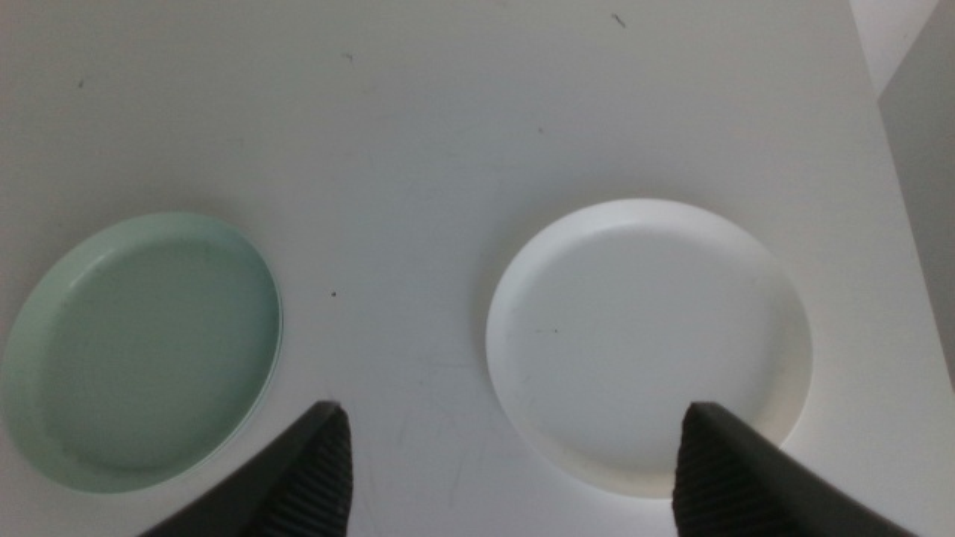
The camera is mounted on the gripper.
<question>How much does the wrist need to advance for the fingertips to be even with the green bowl at (142,351)? Round it. Spell it out.</question>
<answer>thirty centimetres</answer>
<question>How much does the wrist need to advance for the fingertips to be even with the white bowl at (651,343)? Round it. Spell it out.</question>
<answer>twenty-seven centimetres</answer>
<question>In order to align with the white bowl at (651,343), should the arm translate left or right?</question>
<answer>right</answer>
<question>Left/right offset of the green bowl at (142,351) with respect to the end effector? Round it. Spell it out.</question>
<answer>left: twenty-three centimetres</answer>
